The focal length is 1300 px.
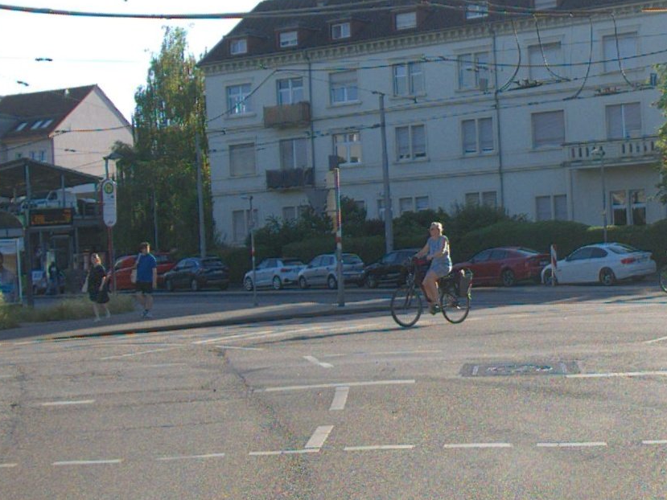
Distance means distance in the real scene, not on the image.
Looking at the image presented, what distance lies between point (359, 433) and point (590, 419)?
1859 millimetres

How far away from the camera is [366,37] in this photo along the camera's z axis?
76.3 meters

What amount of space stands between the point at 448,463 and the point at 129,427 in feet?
12.0

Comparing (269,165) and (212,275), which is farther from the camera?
(269,165)

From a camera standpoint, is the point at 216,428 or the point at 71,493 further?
the point at 216,428

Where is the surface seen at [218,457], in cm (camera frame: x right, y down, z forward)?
(-81, 141, 941)

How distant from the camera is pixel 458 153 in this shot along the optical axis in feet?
239

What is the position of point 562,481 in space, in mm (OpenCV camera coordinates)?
(1397, 1348, 7853)

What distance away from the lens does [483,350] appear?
53.3ft

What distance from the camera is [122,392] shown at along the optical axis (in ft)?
45.8

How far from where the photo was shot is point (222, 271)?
219 ft

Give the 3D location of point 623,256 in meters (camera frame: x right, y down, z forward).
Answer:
(9.88, 0.22, 43.61)

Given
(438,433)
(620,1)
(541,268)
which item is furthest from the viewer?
(620,1)

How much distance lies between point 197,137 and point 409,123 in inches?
470

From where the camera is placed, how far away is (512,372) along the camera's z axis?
44.5 ft

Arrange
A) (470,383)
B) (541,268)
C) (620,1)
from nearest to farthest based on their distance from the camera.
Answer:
(470,383) → (541,268) → (620,1)

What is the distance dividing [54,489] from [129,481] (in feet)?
1.65

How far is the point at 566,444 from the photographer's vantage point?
9134 millimetres

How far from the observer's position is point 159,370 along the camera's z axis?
627 inches

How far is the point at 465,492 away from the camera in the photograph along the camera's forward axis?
25.2 feet

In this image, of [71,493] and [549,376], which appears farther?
[549,376]

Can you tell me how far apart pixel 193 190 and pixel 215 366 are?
6265cm

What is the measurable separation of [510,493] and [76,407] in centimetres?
639
